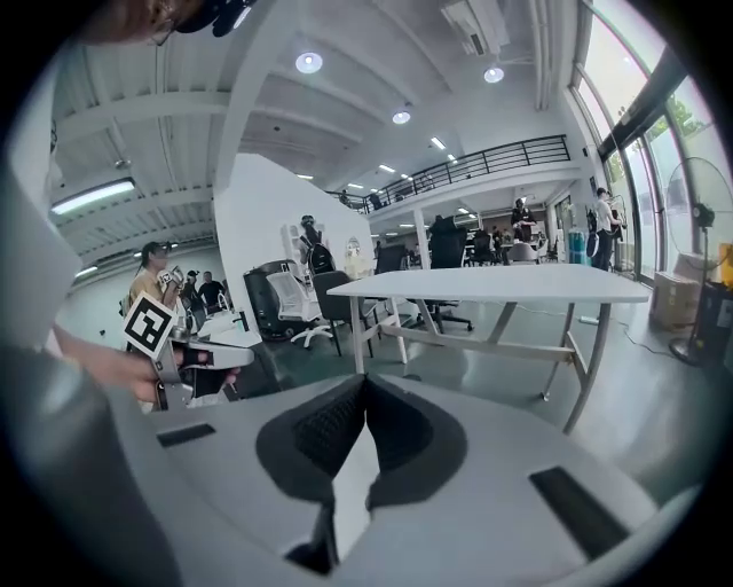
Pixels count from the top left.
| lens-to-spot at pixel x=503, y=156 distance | 3.41 m |
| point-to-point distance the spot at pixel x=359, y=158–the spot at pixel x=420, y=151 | 2.47 m |
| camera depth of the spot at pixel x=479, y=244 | 3.88 m |
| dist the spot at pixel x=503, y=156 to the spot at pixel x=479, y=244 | 2.91 m |
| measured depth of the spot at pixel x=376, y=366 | 1.33 m |
